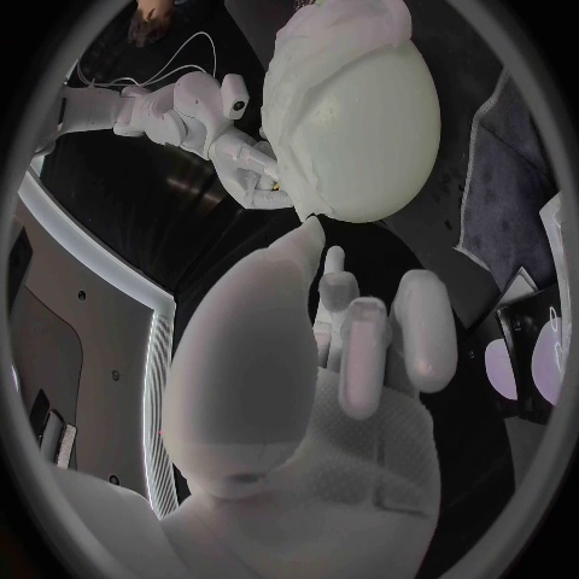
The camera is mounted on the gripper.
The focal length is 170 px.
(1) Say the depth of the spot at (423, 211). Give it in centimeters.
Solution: 17.7
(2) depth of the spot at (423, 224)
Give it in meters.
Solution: 0.183
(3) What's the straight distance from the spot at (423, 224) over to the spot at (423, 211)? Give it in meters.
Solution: 0.015
